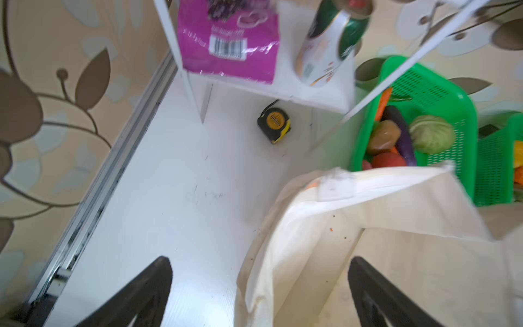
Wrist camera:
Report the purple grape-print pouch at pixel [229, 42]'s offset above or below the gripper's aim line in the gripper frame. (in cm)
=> Up by 11.2 cm.
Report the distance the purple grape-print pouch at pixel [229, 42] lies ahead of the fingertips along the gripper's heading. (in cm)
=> 21.0 cm.
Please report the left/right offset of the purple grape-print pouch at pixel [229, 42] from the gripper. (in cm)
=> Left by 3.7 cm.
